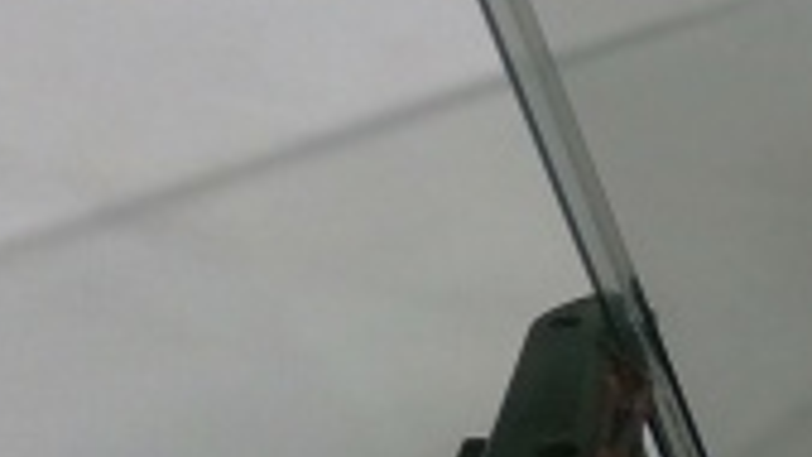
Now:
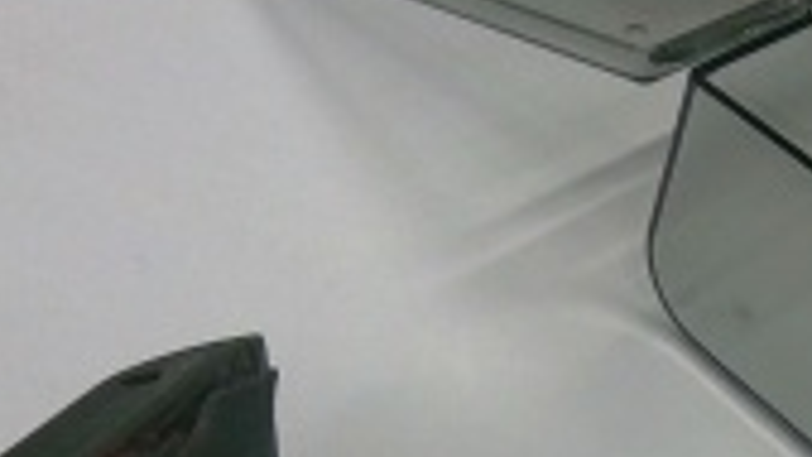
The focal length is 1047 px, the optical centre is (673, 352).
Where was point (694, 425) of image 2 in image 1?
out of view
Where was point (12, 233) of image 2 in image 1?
out of view
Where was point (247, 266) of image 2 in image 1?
out of view
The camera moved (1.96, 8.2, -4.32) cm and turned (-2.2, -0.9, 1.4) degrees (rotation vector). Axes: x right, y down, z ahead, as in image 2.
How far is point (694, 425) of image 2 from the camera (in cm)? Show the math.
Match in image 1: out of view, so can't triangulate
Estimated depth ~ 16.0 cm
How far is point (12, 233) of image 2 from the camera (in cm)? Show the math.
Match in image 1: out of view, so can't triangulate
Estimated depth ~ 15.4 cm
